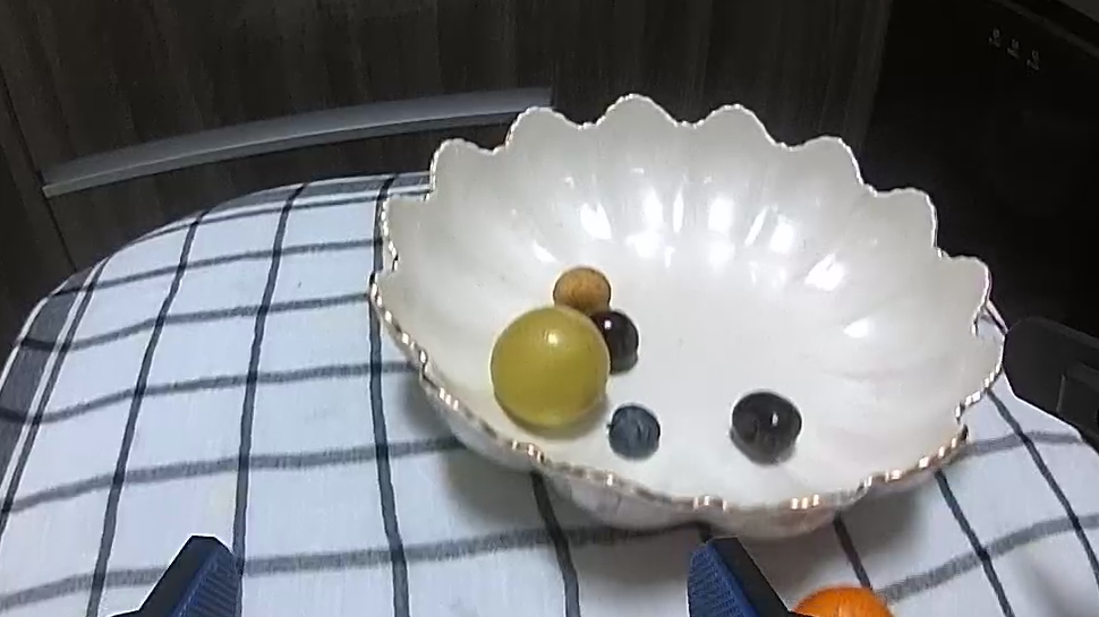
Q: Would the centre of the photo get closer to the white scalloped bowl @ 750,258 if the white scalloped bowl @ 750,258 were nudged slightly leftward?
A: Yes
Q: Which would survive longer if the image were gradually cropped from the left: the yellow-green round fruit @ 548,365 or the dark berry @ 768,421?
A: The dark berry
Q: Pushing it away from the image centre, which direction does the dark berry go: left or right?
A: Right
